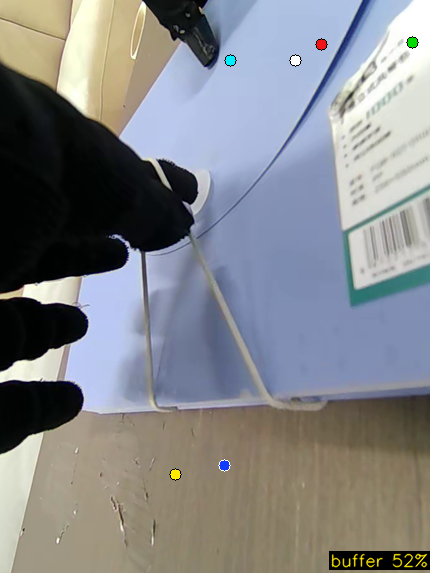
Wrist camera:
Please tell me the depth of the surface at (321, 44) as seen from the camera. The surface at (321, 44) appears at a camera distance of 106 mm.
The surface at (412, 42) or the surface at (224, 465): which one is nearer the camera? Of the surface at (412, 42) and the surface at (224, 465), nearest the camera position is the surface at (412, 42).
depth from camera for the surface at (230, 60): The surface at (230, 60) lies at roughly 160 mm from the camera.
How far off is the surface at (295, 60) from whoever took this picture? By my estimate, the surface at (295, 60) is 116 mm from the camera.
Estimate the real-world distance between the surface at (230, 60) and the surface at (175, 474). The Euclidean distance from the surface at (230, 60) to the surface at (175, 474) measures 197 mm.
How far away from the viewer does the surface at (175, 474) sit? Along the camera's viewing axis, the surface at (175, 474) is 165 mm out.
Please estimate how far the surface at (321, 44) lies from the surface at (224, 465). The distance from the surface at (321, 44) to the surface at (224, 465) is 153 mm.
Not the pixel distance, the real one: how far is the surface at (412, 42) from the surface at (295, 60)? The distance from the surface at (412, 42) to the surface at (295, 60) is 46 mm.
